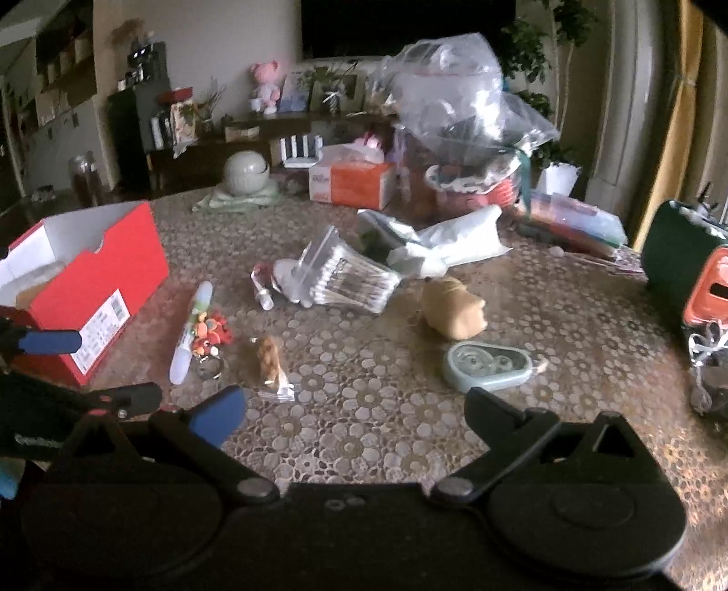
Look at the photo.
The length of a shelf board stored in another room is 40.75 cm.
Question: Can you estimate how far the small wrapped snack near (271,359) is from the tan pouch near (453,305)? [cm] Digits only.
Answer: 15.9

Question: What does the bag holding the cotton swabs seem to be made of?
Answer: Clear plastic

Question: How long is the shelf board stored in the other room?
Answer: 40.75 cm

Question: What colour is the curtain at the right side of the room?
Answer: Yellow

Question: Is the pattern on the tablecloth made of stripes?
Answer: No, the tablecloth has a flower pattern.

